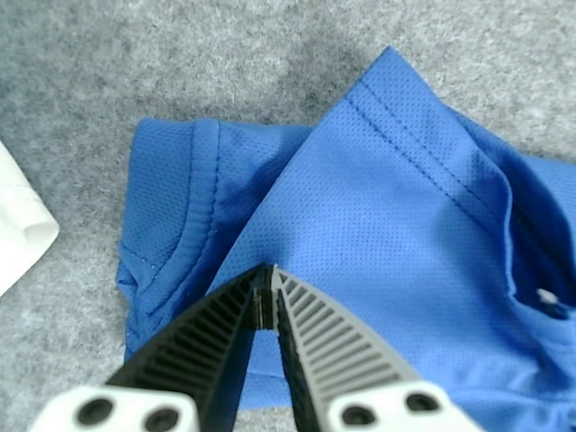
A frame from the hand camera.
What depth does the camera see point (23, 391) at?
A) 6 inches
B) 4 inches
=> A) 6 inches
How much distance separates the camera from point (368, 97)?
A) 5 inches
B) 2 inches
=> A) 5 inches
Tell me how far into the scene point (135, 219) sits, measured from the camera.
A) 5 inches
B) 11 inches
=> A) 5 inches
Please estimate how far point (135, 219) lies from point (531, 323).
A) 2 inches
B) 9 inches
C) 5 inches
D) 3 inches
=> C) 5 inches
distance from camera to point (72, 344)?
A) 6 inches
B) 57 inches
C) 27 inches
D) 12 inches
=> A) 6 inches
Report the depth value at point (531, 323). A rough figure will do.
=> 5 inches.
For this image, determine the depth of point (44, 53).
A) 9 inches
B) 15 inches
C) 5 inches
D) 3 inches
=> C) 5 inches
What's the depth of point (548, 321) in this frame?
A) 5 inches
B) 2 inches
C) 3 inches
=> A) 5 inches
